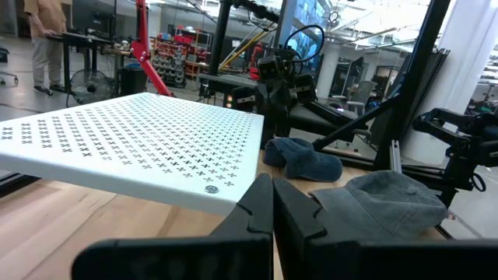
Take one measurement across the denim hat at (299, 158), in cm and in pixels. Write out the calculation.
Actual size ≈ 15.5 cm
Endpoints: (264, 155), (341, 163)
Size in pixels = √((341 - 264)² + (163 - 155)²) = 77 px
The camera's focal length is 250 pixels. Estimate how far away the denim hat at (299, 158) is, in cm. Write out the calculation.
Depth = focal length × actual size / size in pixels = 250 × 15.5 / 77 = 50.3 cm
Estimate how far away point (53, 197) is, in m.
0.33
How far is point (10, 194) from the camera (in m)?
0.32
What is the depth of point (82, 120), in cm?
26.0
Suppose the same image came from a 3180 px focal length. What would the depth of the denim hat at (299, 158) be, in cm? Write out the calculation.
Depth = focal length × actual size / size in pixels = 3180 × 15.5 / 77 = 640.1 cm
